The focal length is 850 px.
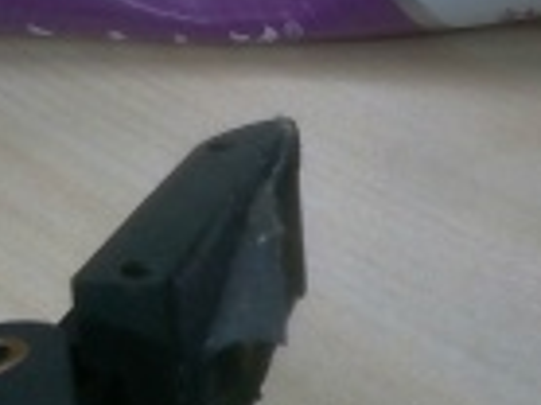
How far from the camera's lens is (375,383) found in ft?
0.433

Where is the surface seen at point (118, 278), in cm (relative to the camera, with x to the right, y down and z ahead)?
(-1.1, 0.6, 7.2)

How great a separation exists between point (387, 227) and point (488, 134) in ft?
0.080

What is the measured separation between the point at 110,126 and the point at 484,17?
0.229 ft

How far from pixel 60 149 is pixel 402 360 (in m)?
0.073

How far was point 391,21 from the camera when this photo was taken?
147 mm

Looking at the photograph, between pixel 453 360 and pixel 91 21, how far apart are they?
0.087 metres

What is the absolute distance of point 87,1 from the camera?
0.158 metres

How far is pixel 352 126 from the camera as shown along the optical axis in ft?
0.497

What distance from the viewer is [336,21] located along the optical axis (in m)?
0.149

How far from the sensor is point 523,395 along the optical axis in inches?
4.93

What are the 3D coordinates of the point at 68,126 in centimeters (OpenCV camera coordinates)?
(-3.5, -1.4, 16.5)

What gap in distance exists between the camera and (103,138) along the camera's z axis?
0.533ft

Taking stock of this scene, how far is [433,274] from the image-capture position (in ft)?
0.448

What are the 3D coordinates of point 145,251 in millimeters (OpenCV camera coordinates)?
(-10, 4, 76)

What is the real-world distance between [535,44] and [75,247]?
0.285ft

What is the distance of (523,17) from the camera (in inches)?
5.50
